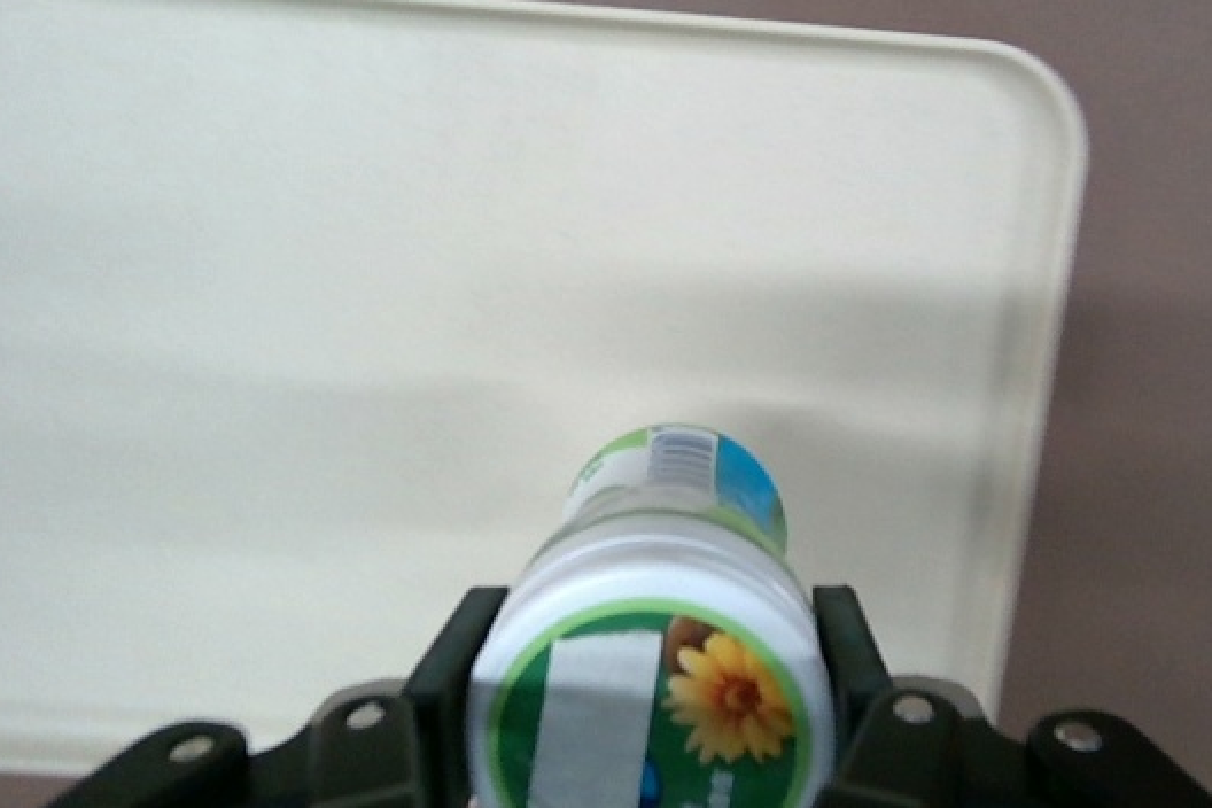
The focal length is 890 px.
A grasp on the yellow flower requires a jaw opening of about 0.014 m.
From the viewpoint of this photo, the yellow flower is 0.121 m away.
